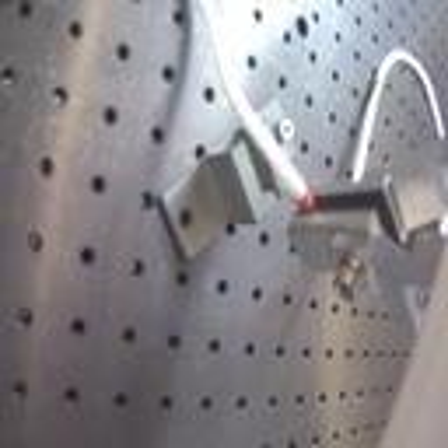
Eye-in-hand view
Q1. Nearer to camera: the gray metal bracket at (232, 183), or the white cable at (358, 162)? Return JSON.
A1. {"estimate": "gray metal bracket"}

